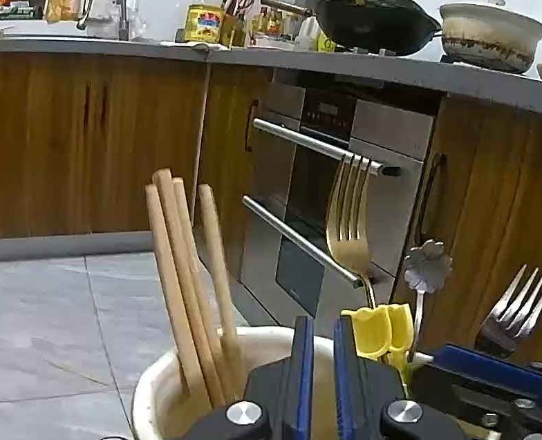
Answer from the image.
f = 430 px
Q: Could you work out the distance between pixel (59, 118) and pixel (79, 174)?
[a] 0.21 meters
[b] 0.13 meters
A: a
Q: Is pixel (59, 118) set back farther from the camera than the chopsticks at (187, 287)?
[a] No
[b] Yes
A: b
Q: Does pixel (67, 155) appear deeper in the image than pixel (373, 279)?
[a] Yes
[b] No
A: a
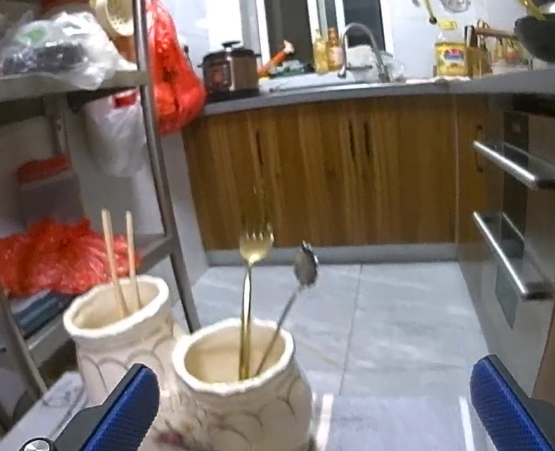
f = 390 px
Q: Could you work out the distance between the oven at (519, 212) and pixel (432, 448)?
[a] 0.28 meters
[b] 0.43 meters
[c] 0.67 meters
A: c
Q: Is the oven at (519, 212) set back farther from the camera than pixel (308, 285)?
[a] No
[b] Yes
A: b
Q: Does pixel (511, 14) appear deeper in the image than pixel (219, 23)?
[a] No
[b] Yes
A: a
